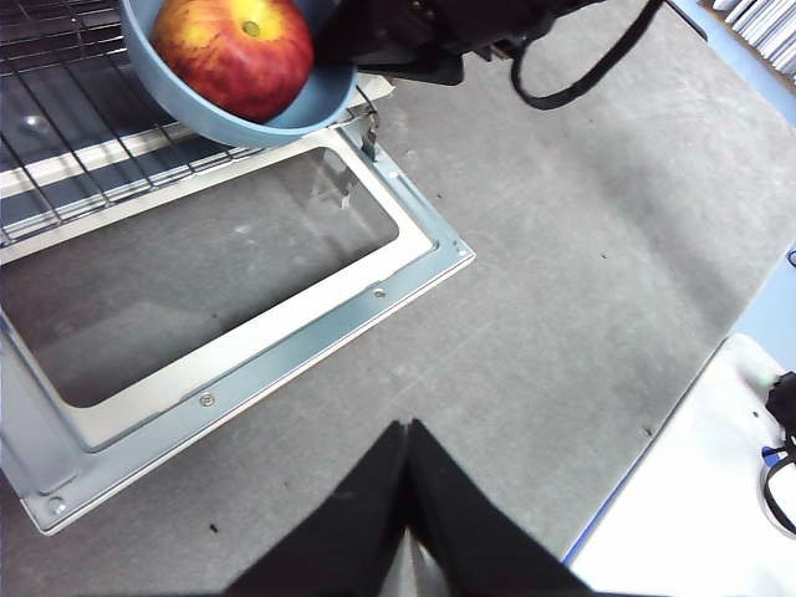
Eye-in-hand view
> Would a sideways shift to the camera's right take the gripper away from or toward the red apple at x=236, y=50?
away from
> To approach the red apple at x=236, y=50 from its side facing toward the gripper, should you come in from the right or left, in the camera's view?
right
